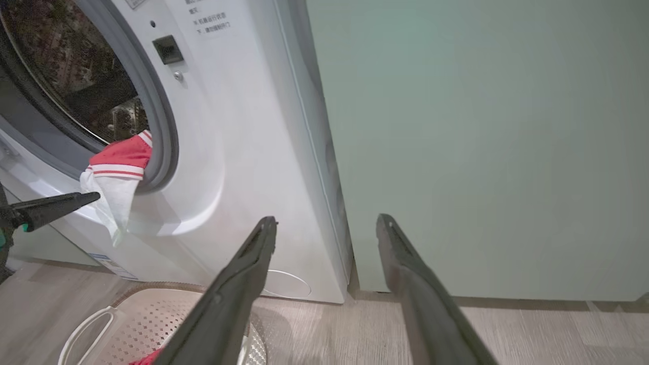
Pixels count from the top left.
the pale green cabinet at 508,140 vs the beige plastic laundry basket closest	the pale green cabinet
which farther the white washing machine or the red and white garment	the red and white garment
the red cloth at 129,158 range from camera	347 millimetres
